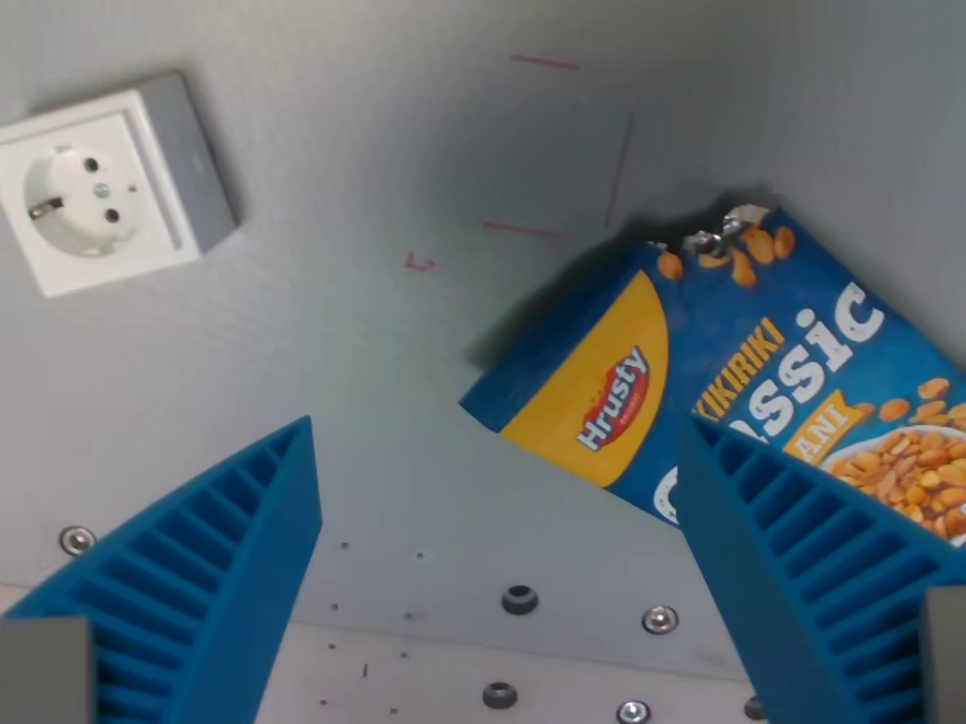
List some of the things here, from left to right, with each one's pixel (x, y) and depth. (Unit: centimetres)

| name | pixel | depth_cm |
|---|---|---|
| white power socket | [124, 184] | 32.6 |
| blue snack bag | [759, 332] | 35.1 |

